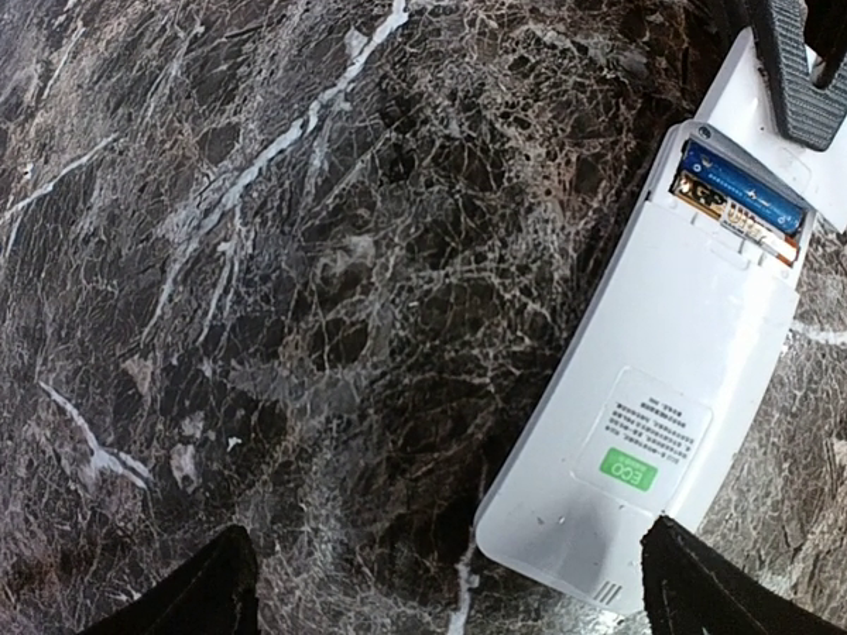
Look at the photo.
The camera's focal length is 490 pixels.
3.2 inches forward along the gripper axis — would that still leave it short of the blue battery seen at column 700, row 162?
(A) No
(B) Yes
(A)
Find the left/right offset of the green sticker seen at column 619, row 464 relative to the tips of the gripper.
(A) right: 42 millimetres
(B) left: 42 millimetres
(A)
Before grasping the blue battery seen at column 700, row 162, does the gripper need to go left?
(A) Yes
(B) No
(B)
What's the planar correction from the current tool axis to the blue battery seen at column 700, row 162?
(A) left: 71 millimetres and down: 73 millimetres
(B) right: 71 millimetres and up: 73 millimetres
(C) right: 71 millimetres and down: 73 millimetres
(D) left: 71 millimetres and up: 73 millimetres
(B)
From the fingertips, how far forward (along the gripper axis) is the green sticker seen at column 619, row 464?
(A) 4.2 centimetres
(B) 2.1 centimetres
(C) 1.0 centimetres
(B)
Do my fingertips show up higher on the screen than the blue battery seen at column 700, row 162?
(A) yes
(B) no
(B)
